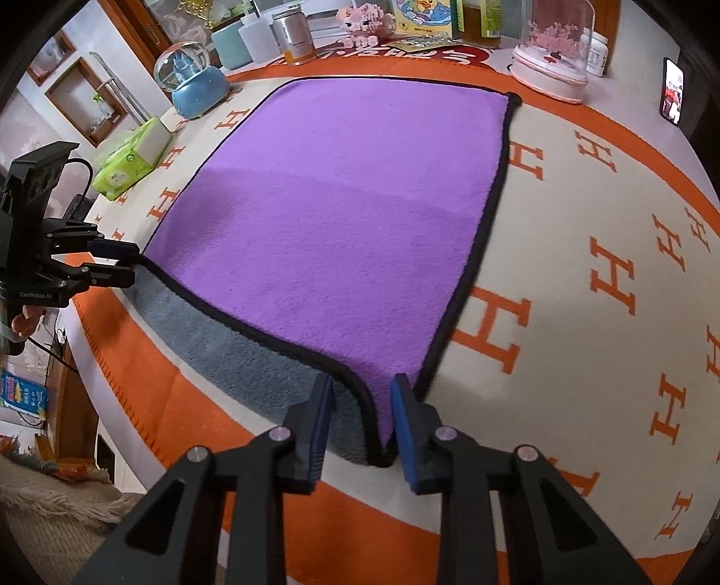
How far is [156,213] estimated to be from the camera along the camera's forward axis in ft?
0.792

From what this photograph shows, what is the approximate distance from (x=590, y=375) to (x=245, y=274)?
23.2 centimetres

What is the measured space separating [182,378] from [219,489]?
138 millimetres

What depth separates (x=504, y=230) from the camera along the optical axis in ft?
0.506

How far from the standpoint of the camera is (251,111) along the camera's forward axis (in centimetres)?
26.0

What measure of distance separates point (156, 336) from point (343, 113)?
26.4 centimetres

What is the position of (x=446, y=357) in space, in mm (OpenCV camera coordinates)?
(45, 25, 139)

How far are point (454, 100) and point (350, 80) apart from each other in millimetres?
129

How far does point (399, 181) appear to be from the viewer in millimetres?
177

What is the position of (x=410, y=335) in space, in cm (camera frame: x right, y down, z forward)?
(2.6, 1.4, 14.4)

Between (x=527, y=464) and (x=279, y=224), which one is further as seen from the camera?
(x=279, y=224)

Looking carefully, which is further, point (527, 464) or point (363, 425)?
point (363, 425)

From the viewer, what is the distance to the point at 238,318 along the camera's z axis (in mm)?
169

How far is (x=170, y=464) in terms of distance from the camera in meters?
0.147

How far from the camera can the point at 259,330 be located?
159mm

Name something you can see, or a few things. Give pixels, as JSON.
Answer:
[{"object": "phone", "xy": [672, 96]}, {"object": "pink domed ornament", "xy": [555, 49]}, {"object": "green tissue pack", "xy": [133, 160]}, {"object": "blue snow globe", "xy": [191, 81]}]

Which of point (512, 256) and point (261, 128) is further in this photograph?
point (261, 128)

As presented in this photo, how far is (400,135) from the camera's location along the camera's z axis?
0.193 metres
